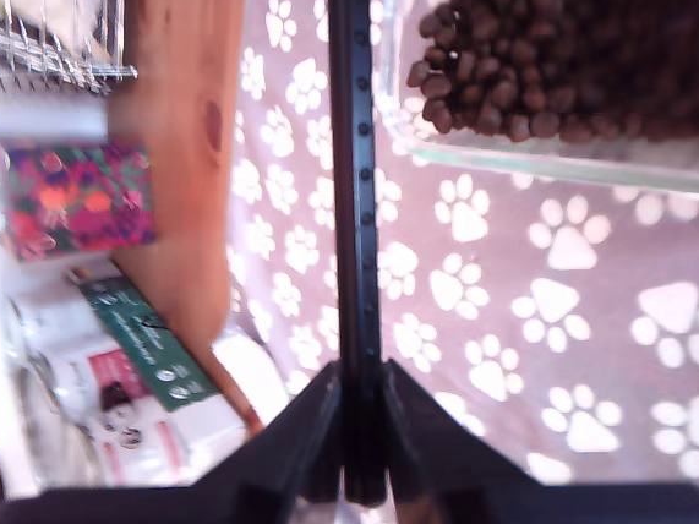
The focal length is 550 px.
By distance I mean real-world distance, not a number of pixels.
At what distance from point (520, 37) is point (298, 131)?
18.2 centimetres

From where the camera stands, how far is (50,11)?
44.5 centimetres

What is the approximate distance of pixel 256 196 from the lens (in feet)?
1.295

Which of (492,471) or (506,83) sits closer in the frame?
(492,471)

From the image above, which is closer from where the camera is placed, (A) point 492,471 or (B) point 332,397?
(A) point 492,471

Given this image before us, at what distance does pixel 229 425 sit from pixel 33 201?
0.253 m

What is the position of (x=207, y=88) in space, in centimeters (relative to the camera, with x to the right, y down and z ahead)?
(-11.0, -13.4, 42.6)

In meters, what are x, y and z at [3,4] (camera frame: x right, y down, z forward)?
(-0.268, -0.199, 0.423)

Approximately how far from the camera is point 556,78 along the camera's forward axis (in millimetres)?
182

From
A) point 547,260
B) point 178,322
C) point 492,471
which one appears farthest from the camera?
point 178,322

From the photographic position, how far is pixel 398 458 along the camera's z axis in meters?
0.104

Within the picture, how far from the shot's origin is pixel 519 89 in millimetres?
184

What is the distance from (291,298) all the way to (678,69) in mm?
272

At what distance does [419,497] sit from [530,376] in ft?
0.584

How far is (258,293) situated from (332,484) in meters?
0.309

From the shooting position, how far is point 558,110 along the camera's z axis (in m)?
0.181

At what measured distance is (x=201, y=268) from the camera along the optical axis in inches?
19.34

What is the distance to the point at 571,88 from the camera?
180 millimetres

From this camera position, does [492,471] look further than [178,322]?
No

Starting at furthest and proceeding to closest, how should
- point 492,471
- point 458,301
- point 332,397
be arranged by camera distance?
point 458,301 → point 332,397 → point 492,471

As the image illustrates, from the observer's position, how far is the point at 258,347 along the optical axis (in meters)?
0.414

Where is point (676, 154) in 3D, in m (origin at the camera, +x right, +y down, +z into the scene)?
(0.095, -0.031, 0.163)

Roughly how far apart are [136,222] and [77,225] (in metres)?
0.054
